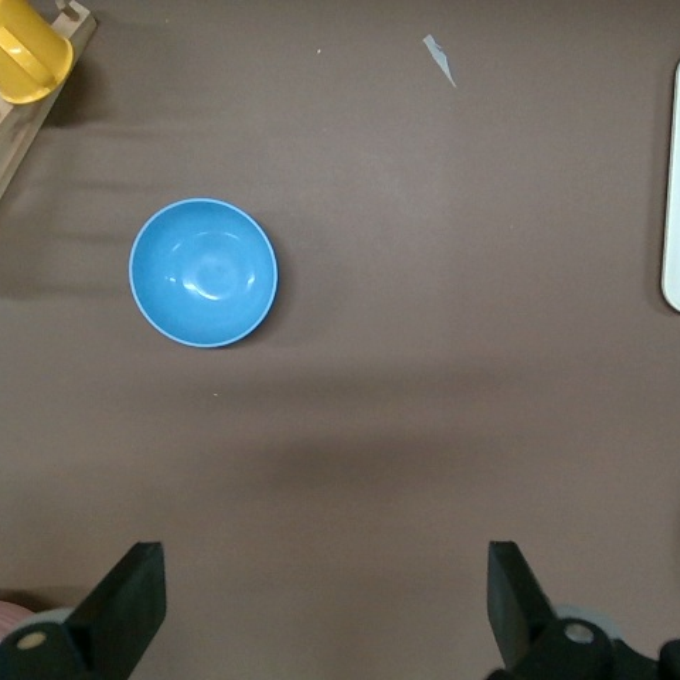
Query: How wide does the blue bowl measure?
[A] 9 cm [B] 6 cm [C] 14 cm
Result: [C]
